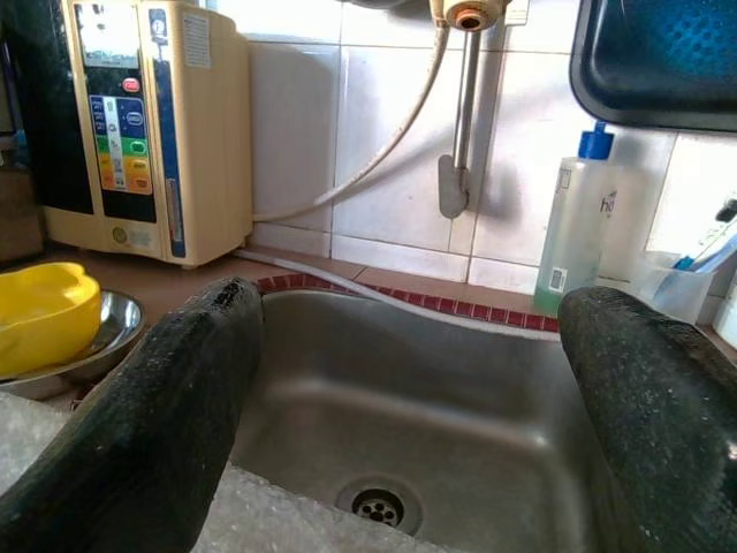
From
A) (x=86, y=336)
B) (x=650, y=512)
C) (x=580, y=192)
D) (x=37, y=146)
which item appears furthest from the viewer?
(x=37, y=146)

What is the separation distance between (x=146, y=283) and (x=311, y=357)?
21.6 centimetres

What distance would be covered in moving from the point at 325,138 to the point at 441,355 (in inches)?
12.52

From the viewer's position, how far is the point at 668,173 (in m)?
0.502

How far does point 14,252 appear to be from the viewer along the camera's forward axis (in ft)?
1.750

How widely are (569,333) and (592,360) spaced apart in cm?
1.1

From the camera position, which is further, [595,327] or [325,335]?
[325,335]

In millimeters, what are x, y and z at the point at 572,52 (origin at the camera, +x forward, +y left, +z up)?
(493, -222, 234)

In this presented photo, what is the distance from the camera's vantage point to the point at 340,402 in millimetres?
589

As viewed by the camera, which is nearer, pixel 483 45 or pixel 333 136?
pixel 483 45

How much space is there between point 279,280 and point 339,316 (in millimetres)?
88

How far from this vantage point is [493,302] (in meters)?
0.560

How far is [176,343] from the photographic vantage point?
0.069 metres

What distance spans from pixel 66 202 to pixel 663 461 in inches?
25.13

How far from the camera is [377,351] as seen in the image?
22.49 inches

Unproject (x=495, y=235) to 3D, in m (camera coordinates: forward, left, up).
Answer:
(0.582, -0.162, 0.043)

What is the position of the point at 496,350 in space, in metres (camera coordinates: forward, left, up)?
(0.519, -0.146, -0.092)

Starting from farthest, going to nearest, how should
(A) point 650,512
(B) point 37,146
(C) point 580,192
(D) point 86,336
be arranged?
(B) point 37,146, (C) point 580,192, (D) point 86,336, (A) point 650,512

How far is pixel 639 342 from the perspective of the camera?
0.075 m

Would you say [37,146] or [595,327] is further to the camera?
[37,146]

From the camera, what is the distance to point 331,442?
54.2cm

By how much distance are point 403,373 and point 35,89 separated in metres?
0.537

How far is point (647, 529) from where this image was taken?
0.069m
